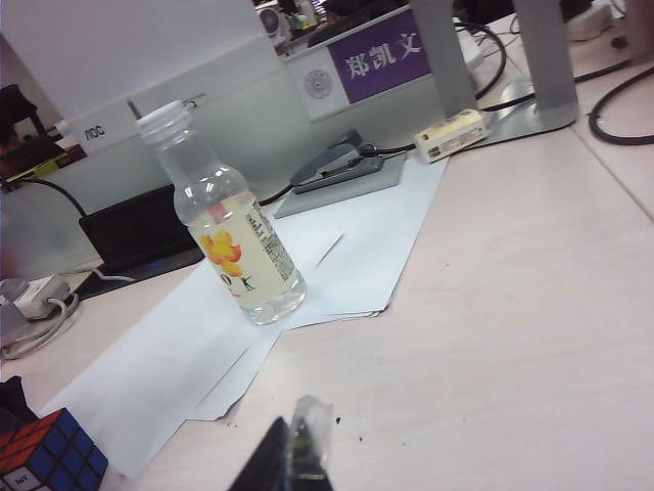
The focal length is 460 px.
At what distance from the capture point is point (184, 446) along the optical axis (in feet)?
1.118

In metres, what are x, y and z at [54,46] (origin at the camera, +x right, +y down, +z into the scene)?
(-0.520, -0.369, 0.871)

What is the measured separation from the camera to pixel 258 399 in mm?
349

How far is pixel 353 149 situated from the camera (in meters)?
0.618

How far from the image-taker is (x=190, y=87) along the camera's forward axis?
2.646ft

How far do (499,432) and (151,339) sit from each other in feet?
1.248

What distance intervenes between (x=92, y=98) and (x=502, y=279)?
883mm

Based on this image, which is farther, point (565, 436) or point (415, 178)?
point (415, 178)

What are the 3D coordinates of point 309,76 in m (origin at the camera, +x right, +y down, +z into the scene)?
(-0.032, -0.222, 0.616)

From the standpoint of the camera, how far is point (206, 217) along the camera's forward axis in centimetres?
37.6

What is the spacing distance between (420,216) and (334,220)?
0.385ft

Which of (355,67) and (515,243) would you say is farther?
(355,67)

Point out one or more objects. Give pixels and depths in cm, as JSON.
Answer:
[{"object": "cube", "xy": [40, 454], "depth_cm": 30.4}]

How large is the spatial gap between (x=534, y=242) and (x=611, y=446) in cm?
17.7

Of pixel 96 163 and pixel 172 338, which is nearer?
pixel 172 338

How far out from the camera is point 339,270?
45.3 centimetres

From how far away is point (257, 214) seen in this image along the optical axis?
0.392 meters

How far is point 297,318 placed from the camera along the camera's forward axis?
0.413 meters
